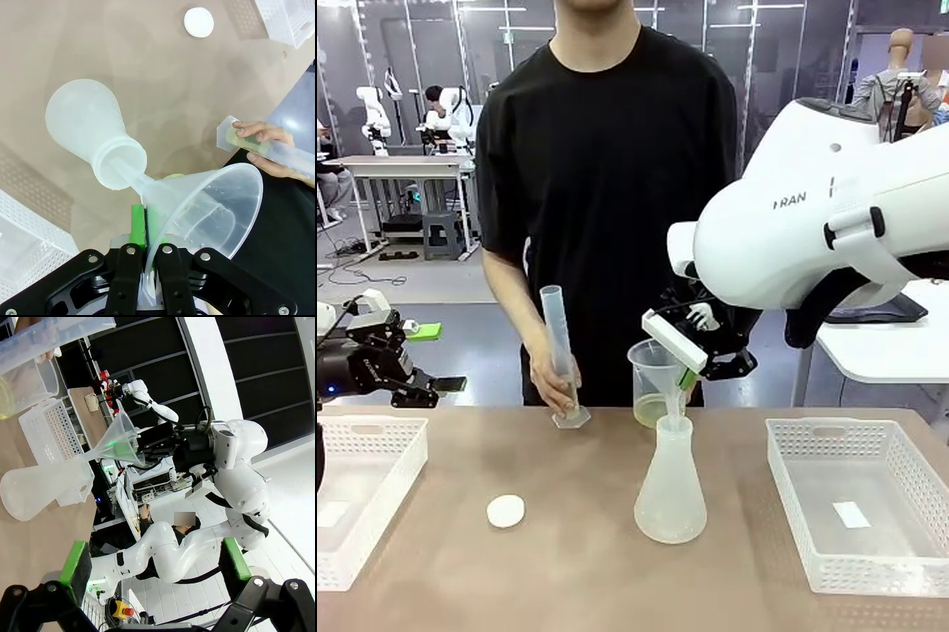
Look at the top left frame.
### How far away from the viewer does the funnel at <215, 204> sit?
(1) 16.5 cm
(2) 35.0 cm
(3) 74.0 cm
1

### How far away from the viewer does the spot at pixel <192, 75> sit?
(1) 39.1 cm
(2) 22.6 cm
1

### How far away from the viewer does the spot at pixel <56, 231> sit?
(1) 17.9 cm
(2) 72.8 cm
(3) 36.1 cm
3

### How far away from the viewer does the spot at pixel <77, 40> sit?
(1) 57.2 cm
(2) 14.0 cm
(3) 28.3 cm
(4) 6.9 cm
3

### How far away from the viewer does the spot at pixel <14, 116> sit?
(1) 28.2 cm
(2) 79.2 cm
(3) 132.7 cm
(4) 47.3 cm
1

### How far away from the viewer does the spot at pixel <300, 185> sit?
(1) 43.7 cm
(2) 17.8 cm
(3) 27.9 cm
1

